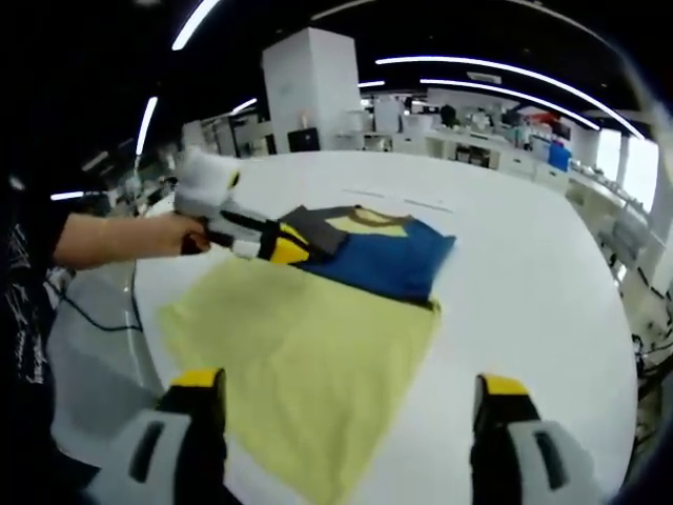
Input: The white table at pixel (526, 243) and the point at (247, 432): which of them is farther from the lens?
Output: the white table at pixel (526, 243)
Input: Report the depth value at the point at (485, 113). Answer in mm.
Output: 4147 mm
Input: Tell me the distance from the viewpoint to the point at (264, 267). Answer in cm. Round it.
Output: 34 cm
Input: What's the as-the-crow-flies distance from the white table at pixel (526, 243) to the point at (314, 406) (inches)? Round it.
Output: 18 in
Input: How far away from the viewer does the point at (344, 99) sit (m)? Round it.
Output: 2.46 m
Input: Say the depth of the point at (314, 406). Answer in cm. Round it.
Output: 17 cm
